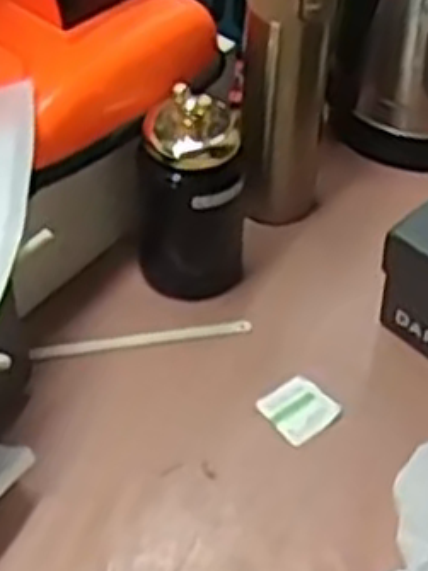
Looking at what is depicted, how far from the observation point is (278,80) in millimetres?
796

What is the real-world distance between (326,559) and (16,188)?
0.295 m

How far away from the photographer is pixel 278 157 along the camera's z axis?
0.852 metres

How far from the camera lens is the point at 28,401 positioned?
768mm

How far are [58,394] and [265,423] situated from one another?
141 mm

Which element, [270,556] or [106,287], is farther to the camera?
[106,287]

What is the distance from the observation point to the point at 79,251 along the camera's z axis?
828 millimetres

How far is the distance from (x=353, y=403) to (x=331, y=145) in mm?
266

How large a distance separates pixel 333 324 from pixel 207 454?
144 mm

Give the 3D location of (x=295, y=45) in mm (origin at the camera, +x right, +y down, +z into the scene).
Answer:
(57, -168, 771)

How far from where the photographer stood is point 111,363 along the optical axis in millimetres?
795

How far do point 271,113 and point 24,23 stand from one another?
0.189 metres

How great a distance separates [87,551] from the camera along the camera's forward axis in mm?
701

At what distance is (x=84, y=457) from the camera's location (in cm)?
74.3

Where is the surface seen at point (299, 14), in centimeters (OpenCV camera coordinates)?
(5.7, -18.3, 74.6)

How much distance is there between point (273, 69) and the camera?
789mm

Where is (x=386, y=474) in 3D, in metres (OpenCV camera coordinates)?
(0.112, 0.122, 0.734)

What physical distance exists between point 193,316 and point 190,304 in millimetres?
11

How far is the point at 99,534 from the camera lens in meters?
0.708
